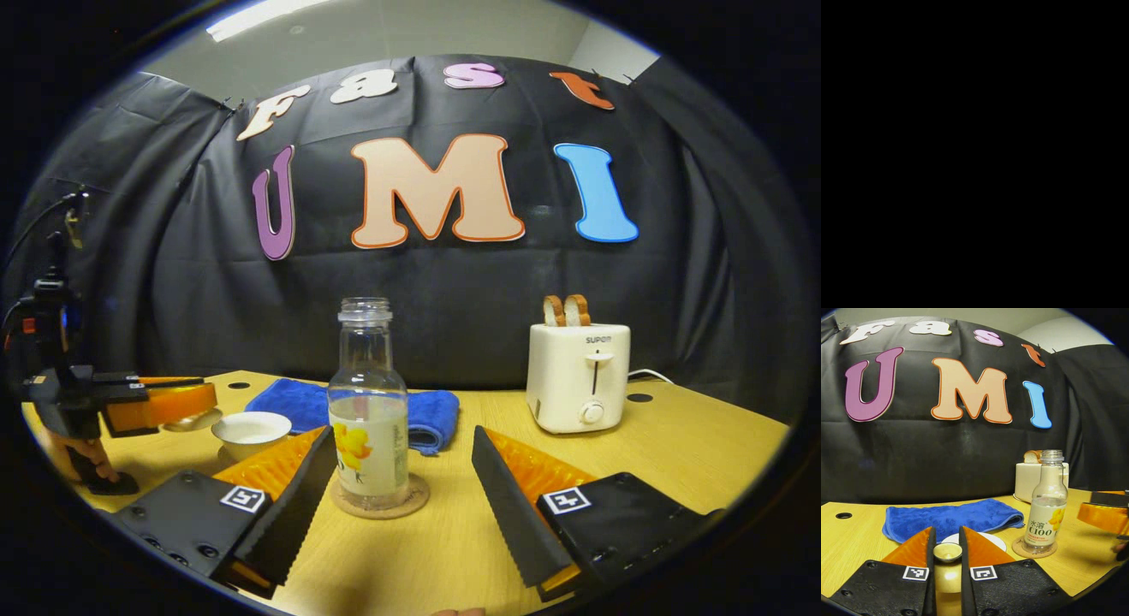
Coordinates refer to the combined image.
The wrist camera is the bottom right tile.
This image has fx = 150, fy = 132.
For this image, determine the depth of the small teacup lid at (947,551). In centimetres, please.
~10.0cm
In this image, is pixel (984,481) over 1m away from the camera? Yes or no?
no
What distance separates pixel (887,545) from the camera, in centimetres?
~19.8cm
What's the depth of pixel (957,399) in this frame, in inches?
~19.8in
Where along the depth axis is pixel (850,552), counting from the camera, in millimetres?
~138mm
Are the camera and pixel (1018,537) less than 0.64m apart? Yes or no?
yes
